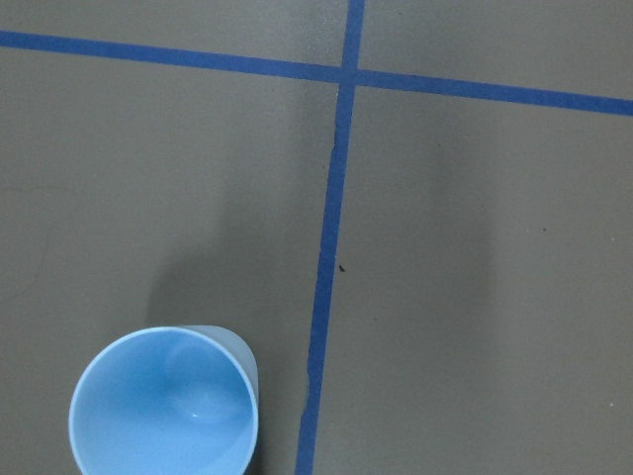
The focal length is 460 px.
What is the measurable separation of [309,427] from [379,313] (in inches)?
3.09

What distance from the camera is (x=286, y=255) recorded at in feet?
0.902

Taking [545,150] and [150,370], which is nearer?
[150,370]

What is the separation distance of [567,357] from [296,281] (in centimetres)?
16.8

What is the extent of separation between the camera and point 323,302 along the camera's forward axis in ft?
0.897

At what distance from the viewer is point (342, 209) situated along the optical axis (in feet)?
0.909

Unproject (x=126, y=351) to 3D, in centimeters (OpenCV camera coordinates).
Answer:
(-8.5, 5.1, 20.5)

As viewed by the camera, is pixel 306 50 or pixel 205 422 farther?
pixel 306 50

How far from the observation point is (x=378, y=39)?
0.930 ft

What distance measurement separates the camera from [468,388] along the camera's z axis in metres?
0.271

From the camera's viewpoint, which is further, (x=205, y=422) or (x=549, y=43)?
(x=549, y=43)

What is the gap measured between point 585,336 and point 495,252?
0.239 ft

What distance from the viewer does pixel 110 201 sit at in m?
0.276

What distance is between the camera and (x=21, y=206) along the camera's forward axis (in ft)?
0.906

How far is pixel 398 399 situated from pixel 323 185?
5.29 inches

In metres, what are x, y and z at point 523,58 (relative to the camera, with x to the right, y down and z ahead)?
(0.129, -0.110, 0.283)

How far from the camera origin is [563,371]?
10.70 inches

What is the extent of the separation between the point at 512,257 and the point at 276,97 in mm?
173

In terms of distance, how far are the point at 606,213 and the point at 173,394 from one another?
28.0 cm

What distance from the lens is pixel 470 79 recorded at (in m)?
0.282

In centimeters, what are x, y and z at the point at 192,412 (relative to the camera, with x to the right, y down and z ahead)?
(-7.1, 10.1, 26.4)
